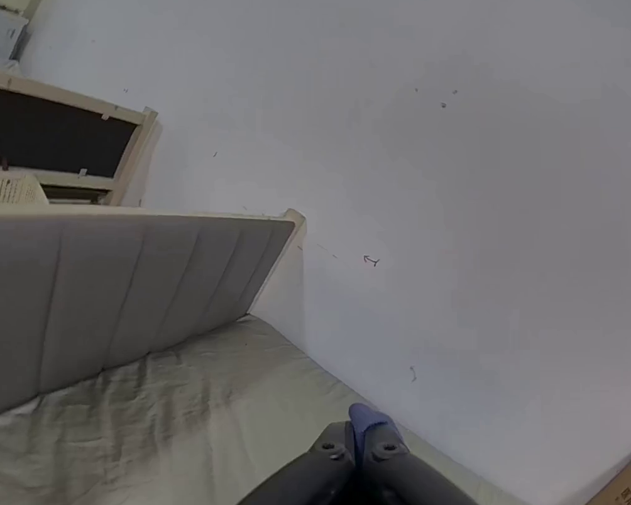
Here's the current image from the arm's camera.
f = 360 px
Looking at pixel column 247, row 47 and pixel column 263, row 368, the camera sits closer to pixel column 263, row 368.
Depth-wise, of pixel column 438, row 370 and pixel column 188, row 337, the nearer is pixel column 188, row 337.
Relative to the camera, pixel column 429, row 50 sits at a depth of 1013 mm.
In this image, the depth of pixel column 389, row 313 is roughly 1112 mm.
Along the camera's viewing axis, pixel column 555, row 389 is 922 mm out.
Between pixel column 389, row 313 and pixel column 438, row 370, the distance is 249 mm.
